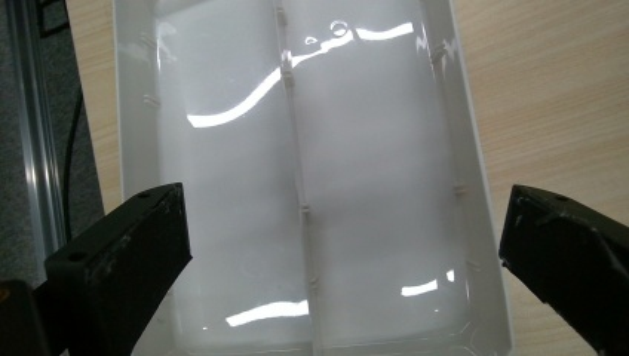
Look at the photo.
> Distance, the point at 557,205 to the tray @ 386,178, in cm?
About 10.4 cm, straight-line.
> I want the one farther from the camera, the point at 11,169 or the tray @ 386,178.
The point at 11,169 is the farther one.
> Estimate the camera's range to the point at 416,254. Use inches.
It's 6.7 in away.
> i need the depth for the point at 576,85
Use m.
It's about 0.169 m away.
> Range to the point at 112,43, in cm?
Roughly 20.6 cm from the viewpoint.
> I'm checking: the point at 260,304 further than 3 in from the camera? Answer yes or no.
yes
